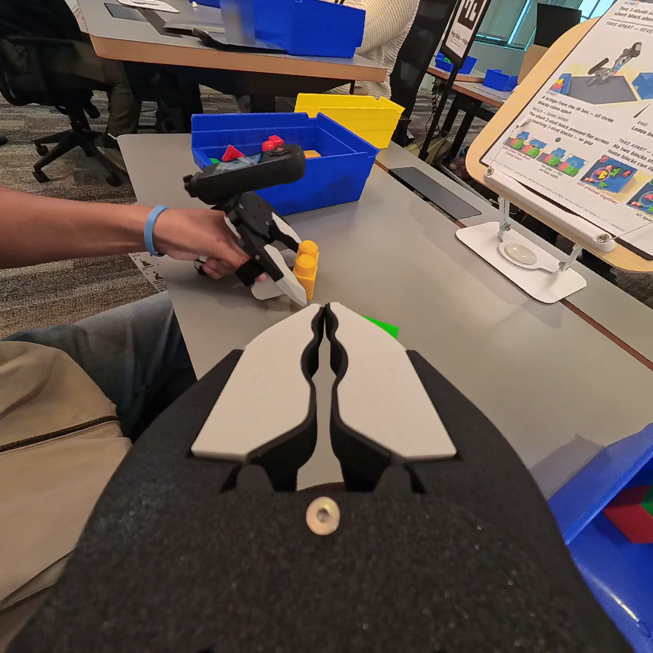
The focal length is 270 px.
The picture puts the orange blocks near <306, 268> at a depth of 357 millimetres.
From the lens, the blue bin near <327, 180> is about 509 millimetres away.
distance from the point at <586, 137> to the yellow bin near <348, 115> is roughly 510 millimetres
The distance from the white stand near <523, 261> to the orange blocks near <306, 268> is 443 millimetres.
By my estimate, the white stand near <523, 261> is 528 millimetres from the camera.
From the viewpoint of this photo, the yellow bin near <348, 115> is 690 millimetres away.
